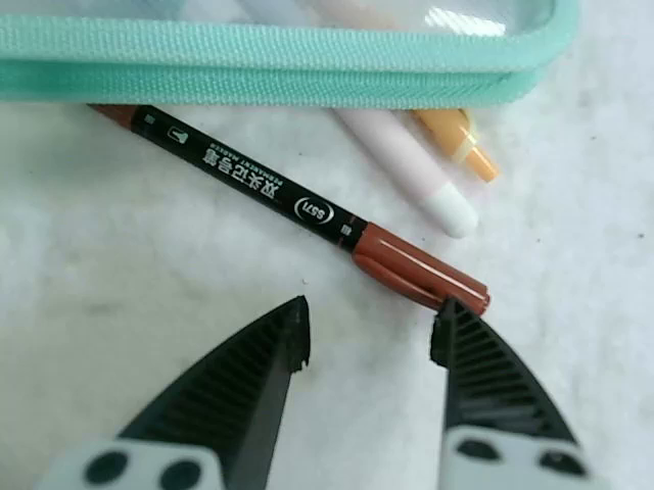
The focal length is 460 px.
Input: Tell me how far it is between pixel (226, 268) and pixel (411, 295). Answer in cm.
Output: ~5.5 cm
Input: how far away is pixel (361, 208) from the camera in this shot
Answer in cm.
Output: 14.0 cm from the camera.
Input: How much distance separates the camera from pixel (32, 250)? Answer in cm.
Output: The camera is 13.8 cm from pixel (32, 250).
Input: Is pixel (226, 268) nearer than 7 cm to the camera or not? Yes or no?
Output: No.
Input: What's the camera's distance to pixel (4, 453)? Answer in cm.
Output: That's 13.1 cm.
Input: Which of pixel (595, 241) and pixel (207, 76) is the camera farther from?
Output: Pixel (595, 241) is the more distant one.
Input: Find the depth of pixel (411, 295). Answer in cm.
Output: 13.1 cm.
Input: How far is pixel (595, 241) away from pixel (32, 250)? Answer in cm.
Output: Roughly 16.9 cm in a straight line.
